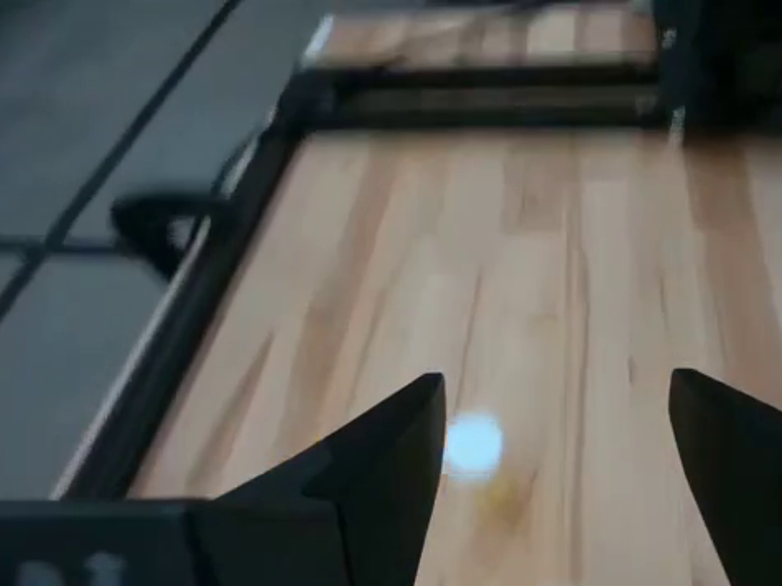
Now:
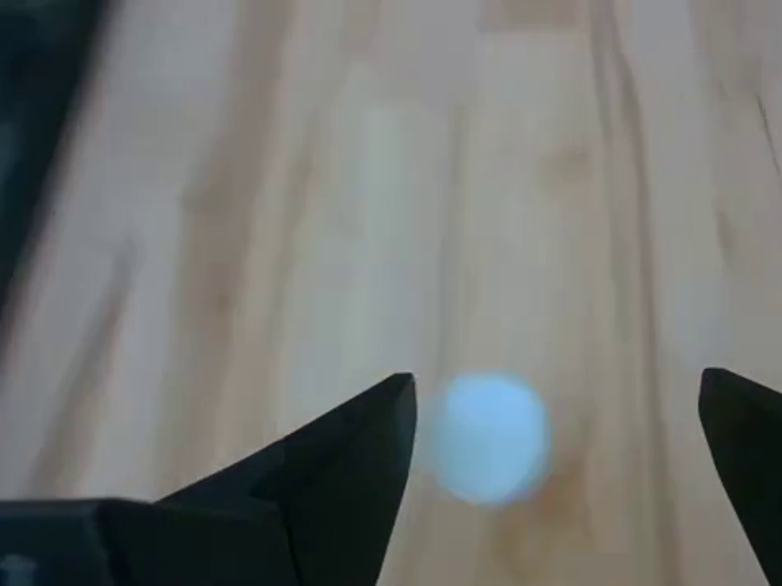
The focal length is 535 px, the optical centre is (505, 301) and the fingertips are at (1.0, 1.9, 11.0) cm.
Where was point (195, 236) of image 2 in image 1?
[310, 336]
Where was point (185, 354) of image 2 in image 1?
[295, 407]
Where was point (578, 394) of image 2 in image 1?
[534, 440]
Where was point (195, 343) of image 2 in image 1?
[302, 400]
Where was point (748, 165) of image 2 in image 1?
[651, 333]
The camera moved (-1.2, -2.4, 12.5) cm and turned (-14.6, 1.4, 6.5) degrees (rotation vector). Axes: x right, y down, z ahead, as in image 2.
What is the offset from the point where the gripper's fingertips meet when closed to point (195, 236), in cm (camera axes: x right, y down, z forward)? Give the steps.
Same point in image 1: (310, 336)
Lens distortion: small
Corrected for the turn = (310, 336) rotated by (14.6, -1.4, -6.5) degrees = (290, 222)
Disparity in x = 290 - 195 = 95 px
Pixels from centre = 290 - 505 = -215 px
Depth = (focal length × move right - pixels from centre × move ahead) / disparity = (535 × (-1.2) - (-215) × 12.5) / 95 = (-642 - (-2687.5)) / 95 = 2045.5 / 95 = 21.5 cm
Right of the camera ≈ -12.6 cm
Down from the camera ≈ -2.7 cm
Offset = (right, down, depth) - fingertips = (-12.6, -2.7, 21.5) - (1.0, 1.9, 11.0) = (-13.6, -4.6, 10.5) cm
Would closing now pinch that exact spot? no
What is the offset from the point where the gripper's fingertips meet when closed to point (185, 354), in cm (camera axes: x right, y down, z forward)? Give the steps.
Same point in image 1: (295, 407)
Lens distortion: small
Corrected for the turn = (295, 407) rotated by (14.6, -1.4, -6.5) degrees = (290, 293)
Disparity in x = 290 - 185 = 105 px
Pixels from centre = 290 - 505 = -215 px
Depth = (focal length × move right - pixels from centre × move ahead) / disparity = (535 × (-1.2) - (-215) × 12.5) / 105 = (-642 - (-2687.5)) / 105 = 2045.5 / 105 = 19.5 cm
Right of the camera ≈ -11.8 cm
Down from the camera ≈ 2.0 cm
Offset = (right, down, depth) - fingertips = (-11.8, 2.0, 19.5) - (1.0, 1.9, 11.0) = (-12.8, 0.1, 8.5) cm
Would closing now pinch that exact spot? no
